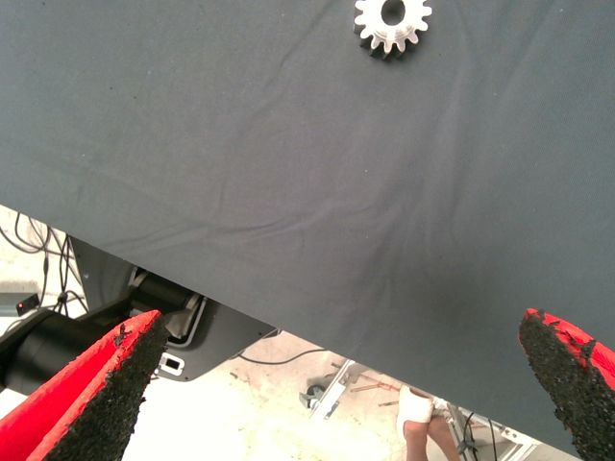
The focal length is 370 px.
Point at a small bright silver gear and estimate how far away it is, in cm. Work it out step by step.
Position in the image: (375, 33)
Edge pixels: (355, 28), (426, 28)
Size in pixels = 426 - 355 = 71 px
Physical size ≈ 5.2 cm
Distance = focal length * physical size / size in pixels = 370 * 5.2 / 71 = 27.1 cm
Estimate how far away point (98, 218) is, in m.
0.32
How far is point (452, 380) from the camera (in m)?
0.35
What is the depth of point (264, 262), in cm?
32.7
